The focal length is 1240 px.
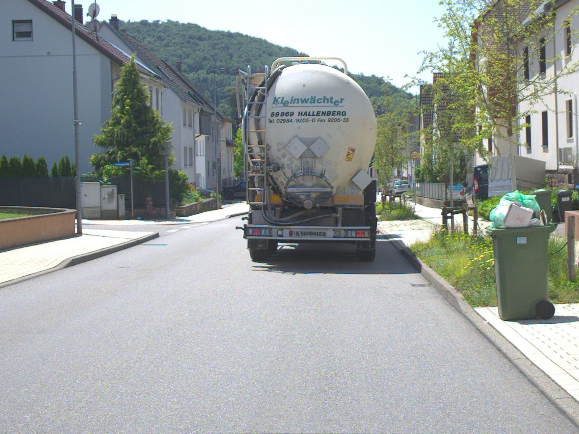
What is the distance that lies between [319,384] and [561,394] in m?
1.86

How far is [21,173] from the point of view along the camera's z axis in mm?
49089

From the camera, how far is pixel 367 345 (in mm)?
12226

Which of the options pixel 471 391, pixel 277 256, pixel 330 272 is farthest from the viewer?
pixel 277 256

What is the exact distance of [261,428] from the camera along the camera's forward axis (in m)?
7.80

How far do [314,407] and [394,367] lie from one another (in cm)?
200

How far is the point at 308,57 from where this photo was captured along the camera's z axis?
22711mm

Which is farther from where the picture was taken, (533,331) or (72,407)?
(533,331)

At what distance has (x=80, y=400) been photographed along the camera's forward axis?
911cm

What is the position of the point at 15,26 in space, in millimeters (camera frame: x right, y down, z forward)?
(-12605, -8701, 57001)

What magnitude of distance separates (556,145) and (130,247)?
23501 millimetres

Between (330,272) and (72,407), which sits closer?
(72,407)

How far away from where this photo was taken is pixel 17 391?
9327 mm

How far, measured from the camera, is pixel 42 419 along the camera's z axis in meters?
8.22

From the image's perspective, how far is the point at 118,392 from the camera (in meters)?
9.20

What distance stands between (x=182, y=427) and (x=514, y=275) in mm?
6377

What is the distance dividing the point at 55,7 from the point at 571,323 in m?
47.0

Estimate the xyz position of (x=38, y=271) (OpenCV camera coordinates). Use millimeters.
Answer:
(-4299, 930, 21293)

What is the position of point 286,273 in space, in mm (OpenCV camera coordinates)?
(-54, 975, 21477)

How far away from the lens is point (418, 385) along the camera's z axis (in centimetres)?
965

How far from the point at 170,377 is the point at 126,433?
2173 millimetres

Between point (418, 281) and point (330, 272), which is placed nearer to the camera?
point (418, 281)

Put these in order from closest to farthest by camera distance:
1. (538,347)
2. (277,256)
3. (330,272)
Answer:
(538,347) → (330,272) → (277,256)
